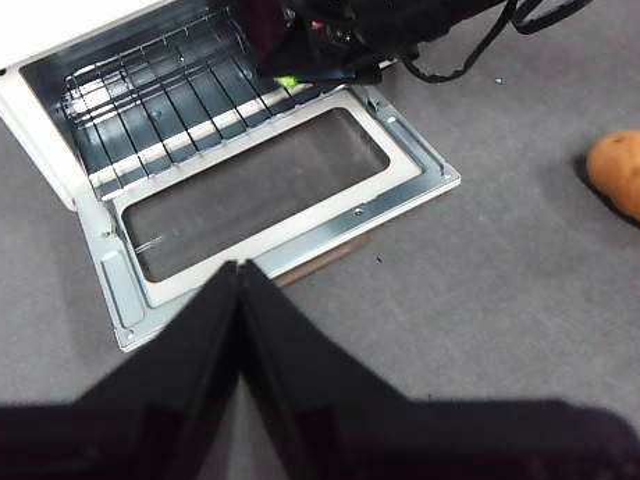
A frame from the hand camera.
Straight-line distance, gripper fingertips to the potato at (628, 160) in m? 0.448
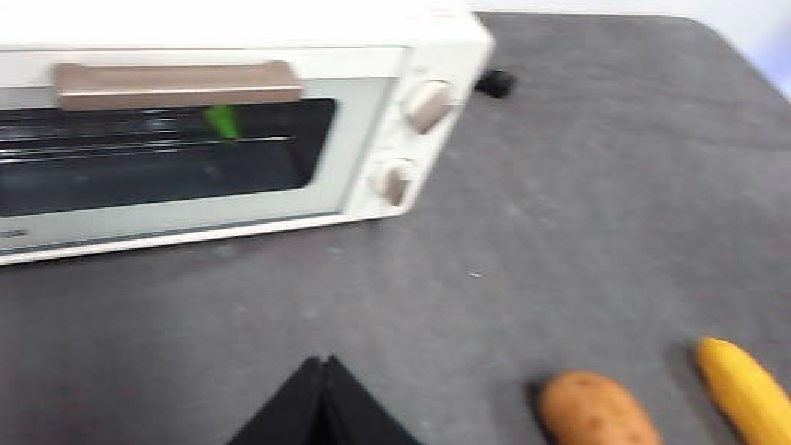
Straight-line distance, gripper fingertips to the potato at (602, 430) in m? 0.396
